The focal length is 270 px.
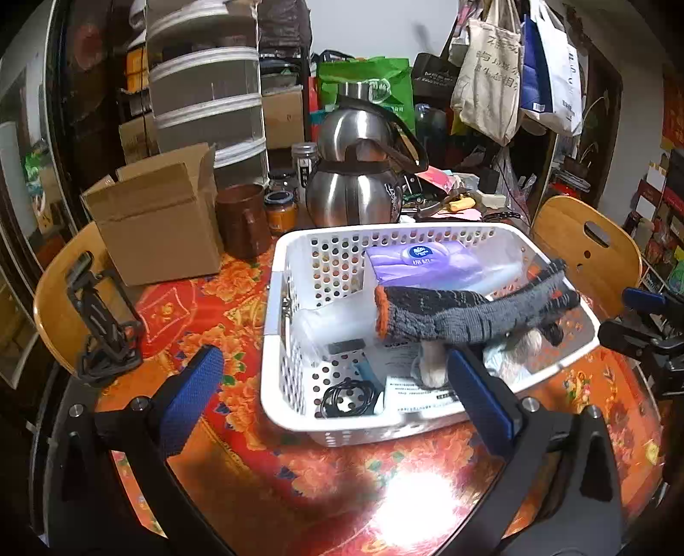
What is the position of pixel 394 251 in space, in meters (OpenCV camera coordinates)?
(0.056, -0.028, 0.276)

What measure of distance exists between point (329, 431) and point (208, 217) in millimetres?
360

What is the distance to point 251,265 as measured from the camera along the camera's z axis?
1.431 ft

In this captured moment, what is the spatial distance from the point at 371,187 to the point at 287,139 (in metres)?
0.62

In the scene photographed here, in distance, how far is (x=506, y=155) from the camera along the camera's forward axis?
0.71 meters

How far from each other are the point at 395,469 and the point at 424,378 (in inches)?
4.05

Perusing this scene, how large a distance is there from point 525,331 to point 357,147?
31.3 centimetres

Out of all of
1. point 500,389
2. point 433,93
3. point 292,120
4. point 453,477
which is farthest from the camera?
point 433,93

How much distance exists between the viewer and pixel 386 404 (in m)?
0.19

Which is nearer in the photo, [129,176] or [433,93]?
[129,176]

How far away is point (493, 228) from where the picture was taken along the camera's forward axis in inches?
11.90

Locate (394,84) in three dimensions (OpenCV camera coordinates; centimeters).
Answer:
(20.6, -73.7, 80.3)

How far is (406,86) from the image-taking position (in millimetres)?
837

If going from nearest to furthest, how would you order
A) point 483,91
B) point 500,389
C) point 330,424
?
1. point 500,389
2. point 330,424
3. point 483,91

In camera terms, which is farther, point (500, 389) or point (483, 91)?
point (483, 91)

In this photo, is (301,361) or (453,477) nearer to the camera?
(453,477)

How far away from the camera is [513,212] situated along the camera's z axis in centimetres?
59.3

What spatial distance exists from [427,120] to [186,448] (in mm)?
1248

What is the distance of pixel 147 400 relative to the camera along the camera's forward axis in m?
0.06

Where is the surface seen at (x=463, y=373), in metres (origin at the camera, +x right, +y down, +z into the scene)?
(0.049, 0.038, 0.093)

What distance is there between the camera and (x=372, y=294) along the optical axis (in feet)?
0.86

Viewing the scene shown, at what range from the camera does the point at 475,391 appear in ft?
0.27

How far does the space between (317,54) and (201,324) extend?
4.100ft
